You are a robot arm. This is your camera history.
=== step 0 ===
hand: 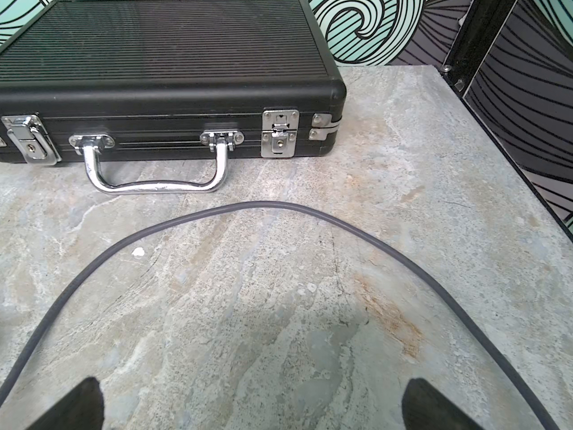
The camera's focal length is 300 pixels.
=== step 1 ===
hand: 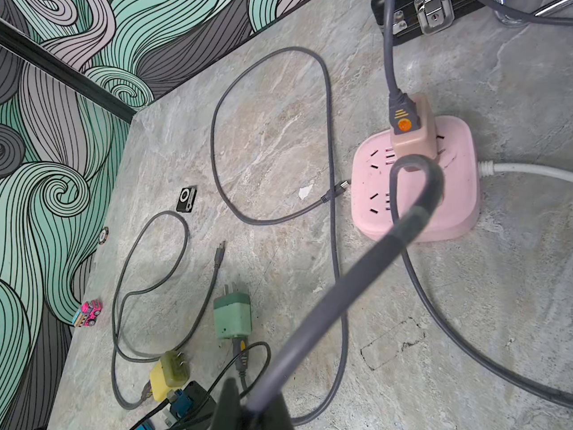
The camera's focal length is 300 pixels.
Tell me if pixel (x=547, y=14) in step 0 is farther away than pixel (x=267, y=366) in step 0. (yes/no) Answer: yes
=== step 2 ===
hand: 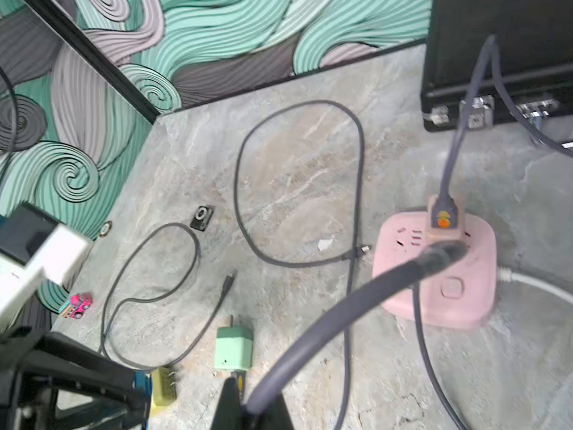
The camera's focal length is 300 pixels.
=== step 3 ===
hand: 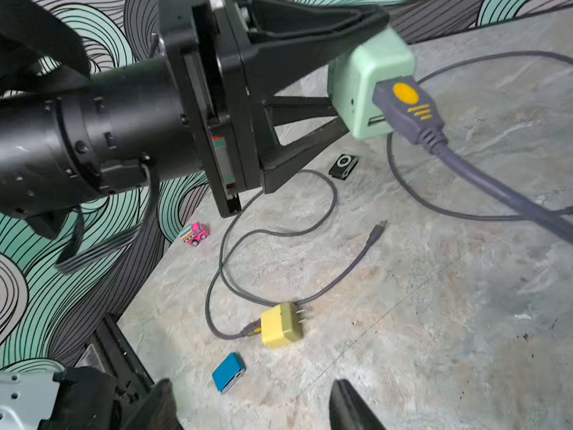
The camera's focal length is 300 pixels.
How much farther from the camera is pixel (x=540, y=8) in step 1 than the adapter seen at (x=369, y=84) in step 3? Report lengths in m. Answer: 0.156 meters
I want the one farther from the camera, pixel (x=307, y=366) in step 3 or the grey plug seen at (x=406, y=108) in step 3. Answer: pixel (x=307, y=366) in step 3
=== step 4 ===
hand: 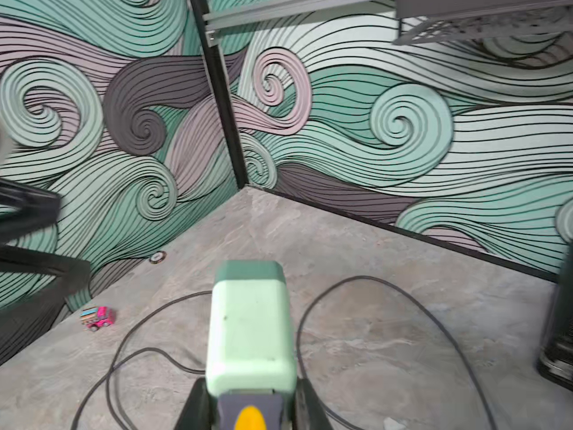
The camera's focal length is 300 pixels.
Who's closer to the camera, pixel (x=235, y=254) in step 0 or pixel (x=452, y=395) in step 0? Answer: pixel (x=452, y=395) in step 0
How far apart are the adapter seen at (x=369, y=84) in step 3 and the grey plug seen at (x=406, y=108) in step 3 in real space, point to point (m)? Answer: 0.021 meters
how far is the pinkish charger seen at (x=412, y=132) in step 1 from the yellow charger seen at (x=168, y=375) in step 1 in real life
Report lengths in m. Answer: 0.363 meters
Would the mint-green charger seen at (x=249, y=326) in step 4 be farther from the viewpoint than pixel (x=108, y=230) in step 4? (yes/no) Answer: no
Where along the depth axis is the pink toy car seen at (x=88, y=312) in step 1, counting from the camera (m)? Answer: 0.535 meters
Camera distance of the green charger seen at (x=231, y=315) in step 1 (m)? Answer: 0.337 meters
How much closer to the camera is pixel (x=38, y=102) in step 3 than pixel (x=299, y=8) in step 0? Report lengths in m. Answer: 0.238 meters
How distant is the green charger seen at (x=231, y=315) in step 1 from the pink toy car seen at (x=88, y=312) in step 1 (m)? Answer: 0.385 meters
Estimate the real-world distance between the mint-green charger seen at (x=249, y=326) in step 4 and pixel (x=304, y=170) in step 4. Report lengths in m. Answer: 0.665 meters
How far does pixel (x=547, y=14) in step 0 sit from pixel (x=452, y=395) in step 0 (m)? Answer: 0.353 meters
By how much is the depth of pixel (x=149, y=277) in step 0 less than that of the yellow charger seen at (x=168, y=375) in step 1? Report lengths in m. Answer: 0.161 meters
